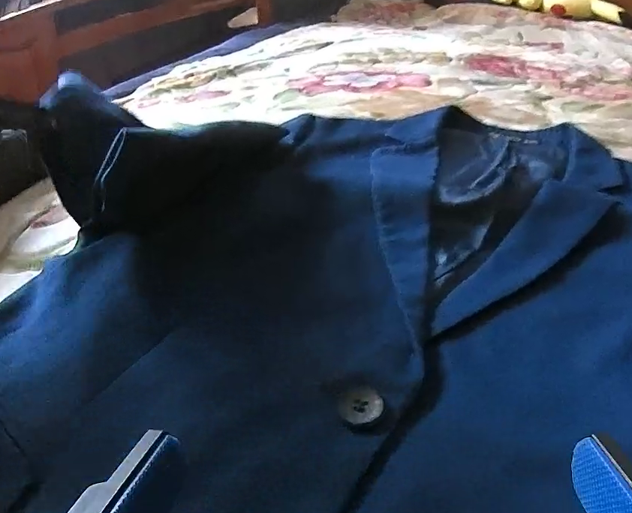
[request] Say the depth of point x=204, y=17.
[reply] 1535 millimetres
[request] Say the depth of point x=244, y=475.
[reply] 146 millimetres
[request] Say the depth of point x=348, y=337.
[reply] 205 millimetres
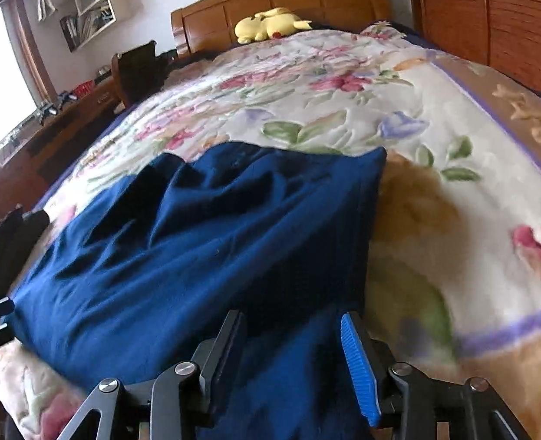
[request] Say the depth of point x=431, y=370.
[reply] 119 millimetres
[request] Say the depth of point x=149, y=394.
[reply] 65 millimetres
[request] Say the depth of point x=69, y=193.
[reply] 610 millimetres
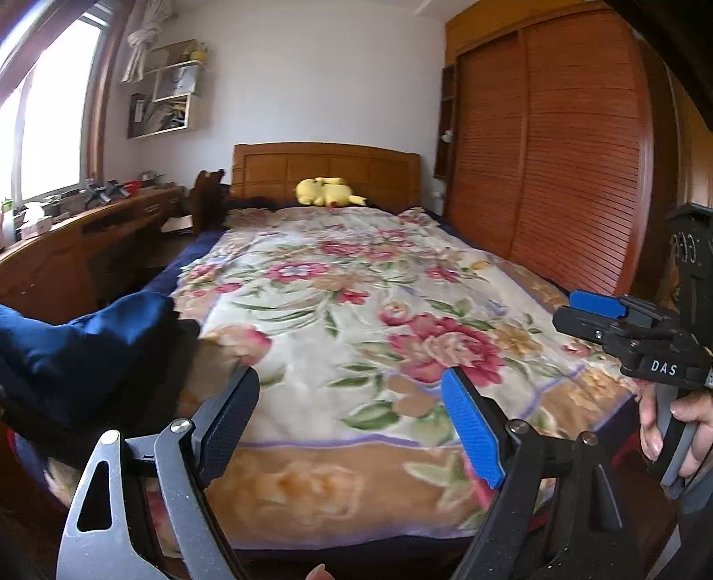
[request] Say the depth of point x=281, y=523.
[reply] 203 millimetres
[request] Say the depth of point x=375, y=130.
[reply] 1780 millimetres
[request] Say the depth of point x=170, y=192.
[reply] 1469 millimetres
